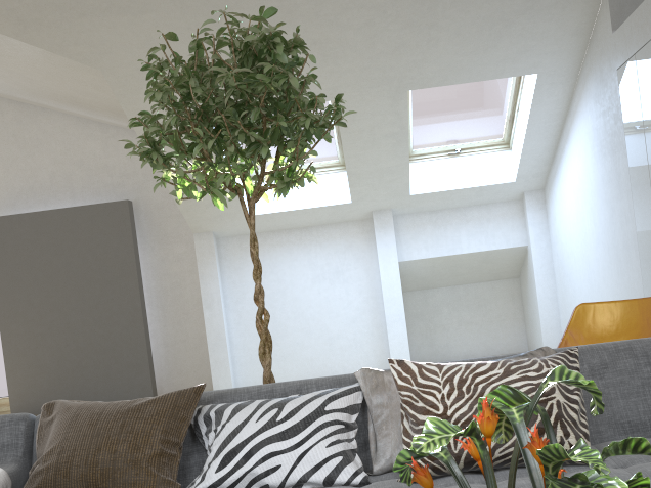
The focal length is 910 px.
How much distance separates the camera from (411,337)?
33.6 feet

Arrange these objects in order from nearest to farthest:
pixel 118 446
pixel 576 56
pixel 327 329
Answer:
pixel 118 446 < pixel 576 56 < pixel 327 329

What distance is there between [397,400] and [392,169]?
6009mm

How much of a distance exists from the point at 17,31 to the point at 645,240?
4.49 meters

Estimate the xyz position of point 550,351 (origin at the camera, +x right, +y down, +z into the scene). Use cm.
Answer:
(70, 34, 281)

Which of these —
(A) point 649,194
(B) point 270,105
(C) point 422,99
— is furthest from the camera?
(C) point 422,99

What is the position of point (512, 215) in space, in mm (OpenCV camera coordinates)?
(1941, -294, 9406)

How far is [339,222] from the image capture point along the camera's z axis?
31.2 feet

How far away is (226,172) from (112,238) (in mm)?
7074

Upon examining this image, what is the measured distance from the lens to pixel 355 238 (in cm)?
949

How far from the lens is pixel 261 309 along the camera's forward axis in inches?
132

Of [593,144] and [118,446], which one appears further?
[593,144]

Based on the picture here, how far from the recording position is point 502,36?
6857 millimetres

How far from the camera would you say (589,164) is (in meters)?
7.40

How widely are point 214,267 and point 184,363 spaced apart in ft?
5.16

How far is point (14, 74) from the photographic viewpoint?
8.27m

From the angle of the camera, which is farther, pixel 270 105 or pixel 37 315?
pixel 37 315

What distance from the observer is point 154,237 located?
10.5 metres

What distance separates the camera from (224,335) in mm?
9349

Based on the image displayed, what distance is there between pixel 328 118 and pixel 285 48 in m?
0.48

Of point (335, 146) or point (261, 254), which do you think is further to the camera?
point (261, 254)

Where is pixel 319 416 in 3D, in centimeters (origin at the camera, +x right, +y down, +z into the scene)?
(-2, 51, 265)

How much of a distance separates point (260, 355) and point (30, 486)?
0.97 metres
